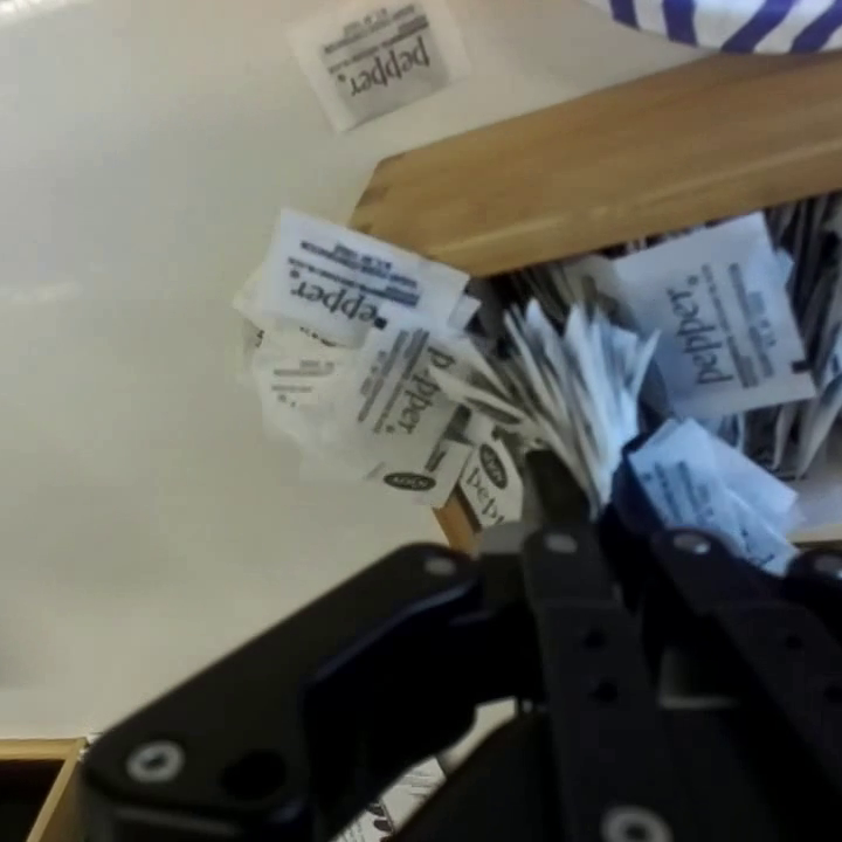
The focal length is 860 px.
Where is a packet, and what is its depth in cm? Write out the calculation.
Pixel: (699, 290)
Edge pixels: (659, 340), (790, 303)
Size in pixels = √((790 − 659)² + (340 − 303)²) = 136 px
True size ≈ 2.3 cm
Depth = focal length × true size ÷ size in pixels = 860 × 2.3 ÷ 136 = 14.5 cm
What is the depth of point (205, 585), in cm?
36.2
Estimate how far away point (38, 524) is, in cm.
35.4
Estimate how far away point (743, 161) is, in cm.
14.7
